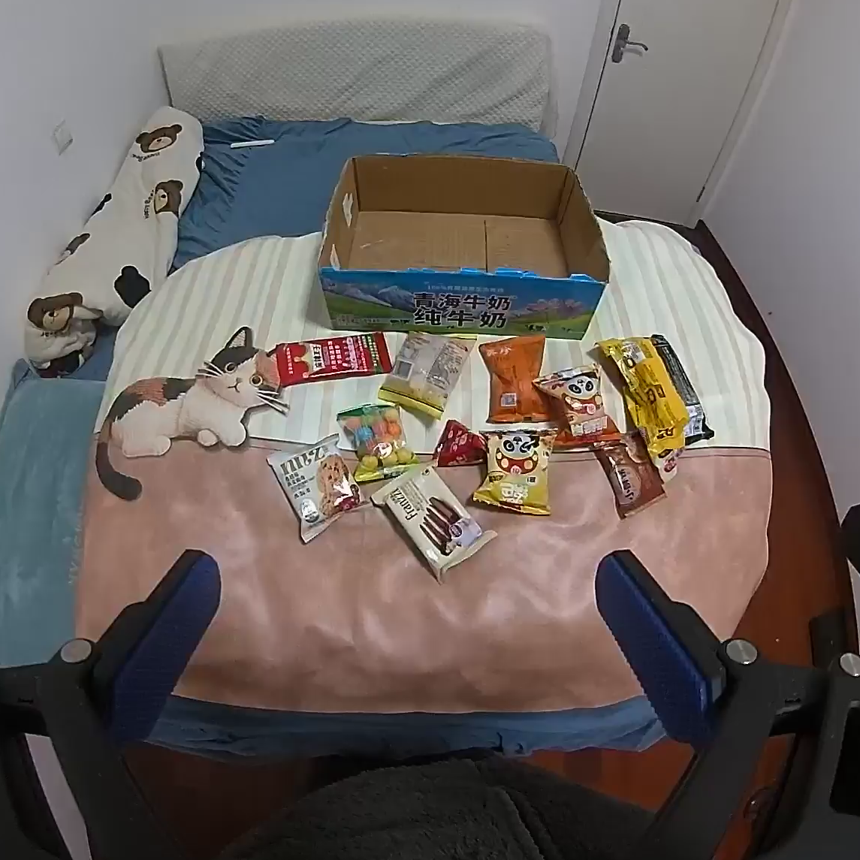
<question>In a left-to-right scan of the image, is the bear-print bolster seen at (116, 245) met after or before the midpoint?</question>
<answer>before</answer>
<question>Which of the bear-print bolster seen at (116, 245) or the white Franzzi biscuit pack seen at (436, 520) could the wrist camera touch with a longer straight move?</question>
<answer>the bear-print bolster</answer>
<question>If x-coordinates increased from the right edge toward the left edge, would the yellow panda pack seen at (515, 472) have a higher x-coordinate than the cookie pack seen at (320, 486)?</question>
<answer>no</answer>
